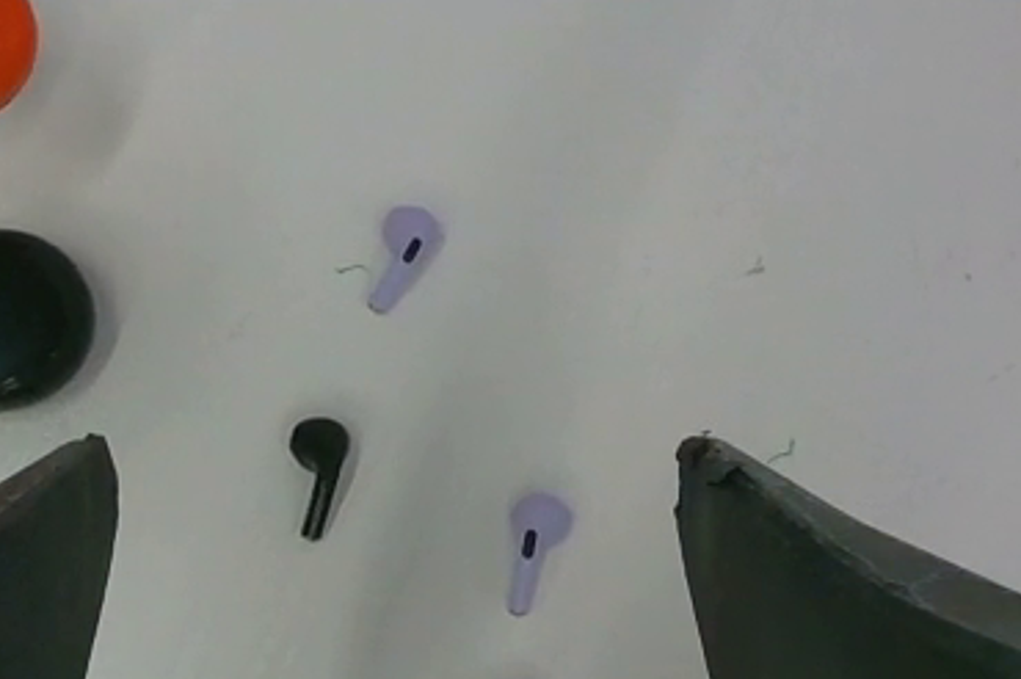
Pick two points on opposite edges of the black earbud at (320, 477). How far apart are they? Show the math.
Real span: about 3.2 cm
Endpoints: (320, 418), (320, 536)
Span in pixels = 536 - 418 = 118 px
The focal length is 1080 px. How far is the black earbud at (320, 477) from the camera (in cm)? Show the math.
Depth = focal length * real span / span in pixels = 1080 * 3.2 / 118 = 29.3 cm
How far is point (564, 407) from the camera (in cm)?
31.1
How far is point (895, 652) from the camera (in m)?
0.084
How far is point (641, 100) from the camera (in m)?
0.341
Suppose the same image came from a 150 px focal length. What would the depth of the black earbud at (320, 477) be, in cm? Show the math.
Depth = focal length * real span / span in pixels = 150 * 3.2 / 118 = 4.1 cm
